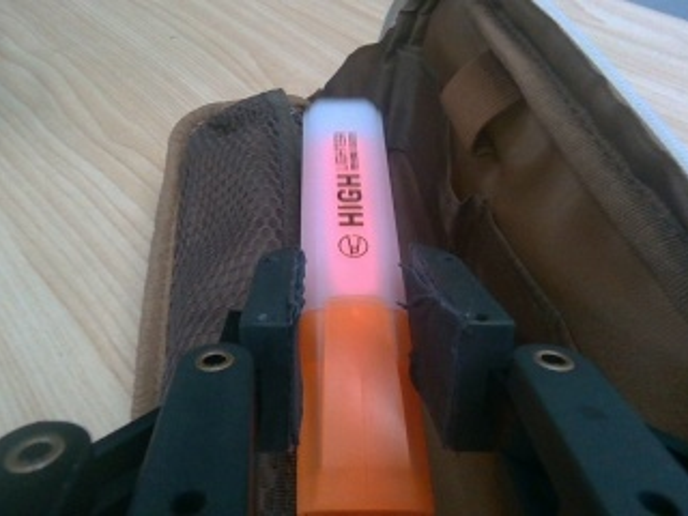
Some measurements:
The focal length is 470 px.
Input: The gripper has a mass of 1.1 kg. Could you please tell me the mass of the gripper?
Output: 1.1 kg
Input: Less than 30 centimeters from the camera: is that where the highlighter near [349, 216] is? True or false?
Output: true
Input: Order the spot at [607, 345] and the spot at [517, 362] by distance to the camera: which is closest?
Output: the spot at [517, 362]
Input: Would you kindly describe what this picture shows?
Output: A dark gripper's fingers are on either side of a pink and orange highlighter at an open brown fabric pouch on a light wood-grain surface.
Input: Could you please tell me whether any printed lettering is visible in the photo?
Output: Yes, there is.
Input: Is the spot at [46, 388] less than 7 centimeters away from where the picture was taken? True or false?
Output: false
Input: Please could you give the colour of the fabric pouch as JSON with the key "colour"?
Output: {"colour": "brown"}
